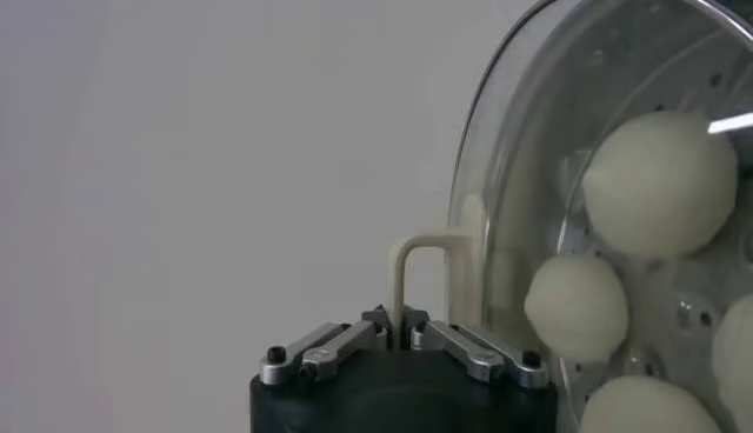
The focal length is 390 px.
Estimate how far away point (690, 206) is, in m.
0.172
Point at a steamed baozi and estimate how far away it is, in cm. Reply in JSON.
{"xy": [657, 182], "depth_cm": 17.6}
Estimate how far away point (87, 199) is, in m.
0.482
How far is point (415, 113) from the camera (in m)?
0.483
